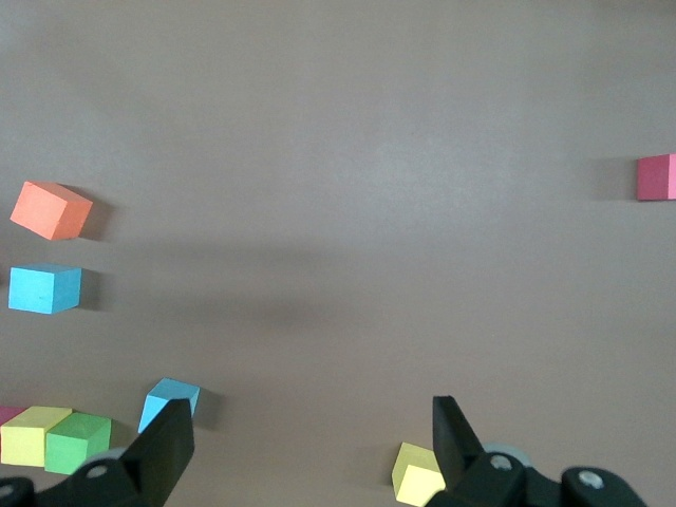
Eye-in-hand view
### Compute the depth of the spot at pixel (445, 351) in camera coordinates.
Somewhere near 62.3 cm.

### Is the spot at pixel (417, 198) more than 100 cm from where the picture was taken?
nope

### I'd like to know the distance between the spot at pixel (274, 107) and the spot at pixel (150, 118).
Approximately 18.2 cm.

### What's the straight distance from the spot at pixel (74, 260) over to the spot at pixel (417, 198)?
About 52.6 cm apart.

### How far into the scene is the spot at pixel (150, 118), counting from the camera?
It's 59.2 cm away.

